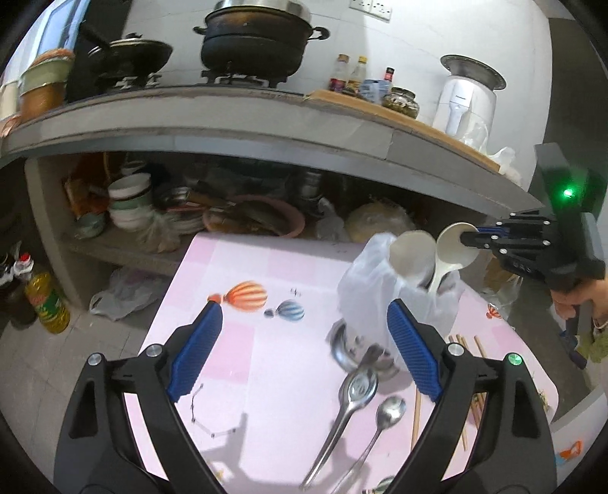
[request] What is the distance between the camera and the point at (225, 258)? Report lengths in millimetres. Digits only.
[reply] 410
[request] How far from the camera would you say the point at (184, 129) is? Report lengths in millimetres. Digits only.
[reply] 303
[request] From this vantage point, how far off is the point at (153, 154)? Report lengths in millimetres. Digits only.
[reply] 820
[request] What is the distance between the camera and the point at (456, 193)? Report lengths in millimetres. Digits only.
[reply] 427
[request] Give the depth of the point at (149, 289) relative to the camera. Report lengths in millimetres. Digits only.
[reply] 770
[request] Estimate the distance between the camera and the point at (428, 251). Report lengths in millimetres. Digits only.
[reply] 248
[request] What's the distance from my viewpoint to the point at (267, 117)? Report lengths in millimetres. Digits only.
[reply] 308
